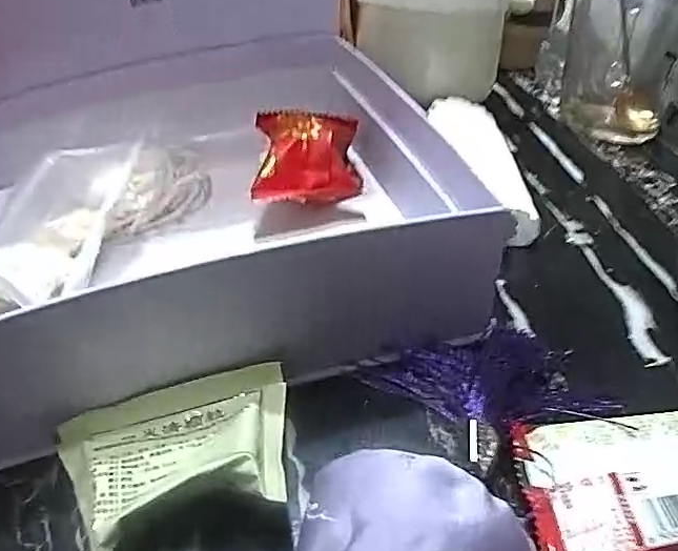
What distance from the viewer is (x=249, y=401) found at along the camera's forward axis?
0.666ft

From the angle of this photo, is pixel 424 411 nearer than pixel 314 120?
Yes

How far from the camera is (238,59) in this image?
1.216ft

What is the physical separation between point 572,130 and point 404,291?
0.860 feet

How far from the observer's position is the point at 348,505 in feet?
0.485

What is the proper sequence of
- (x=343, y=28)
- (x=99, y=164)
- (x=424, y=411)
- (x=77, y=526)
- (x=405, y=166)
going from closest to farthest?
1. (x=77, y=526)
2. (x=424, y=411)
3. (x=99, y=164)
4. (x=405, y=166)
5. (x=343, y=28)

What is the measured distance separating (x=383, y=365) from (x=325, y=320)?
0.106 ft

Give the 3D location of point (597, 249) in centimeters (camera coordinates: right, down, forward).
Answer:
(12.4, -1.6, 29.9)

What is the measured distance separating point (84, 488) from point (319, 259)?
10.4cm

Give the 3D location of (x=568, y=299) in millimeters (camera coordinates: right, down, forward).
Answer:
(98, 8, 266)

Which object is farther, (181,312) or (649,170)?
(649,170)

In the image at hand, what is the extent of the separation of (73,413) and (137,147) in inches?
4.88

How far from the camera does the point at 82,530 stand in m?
0.182

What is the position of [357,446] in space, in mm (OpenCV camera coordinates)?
(6, 55, 204)

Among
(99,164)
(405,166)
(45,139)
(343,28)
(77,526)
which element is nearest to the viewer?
(77,526)

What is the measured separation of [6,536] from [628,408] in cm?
22.3

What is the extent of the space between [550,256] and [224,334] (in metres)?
0.163

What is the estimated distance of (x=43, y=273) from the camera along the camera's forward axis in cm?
24.4

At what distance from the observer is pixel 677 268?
290 millimetres

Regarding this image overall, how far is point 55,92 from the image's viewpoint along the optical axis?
0.344 m

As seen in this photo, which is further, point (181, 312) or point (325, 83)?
point (325, 83)

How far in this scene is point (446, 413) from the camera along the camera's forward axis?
0.704 feet

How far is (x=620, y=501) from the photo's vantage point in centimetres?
17.2
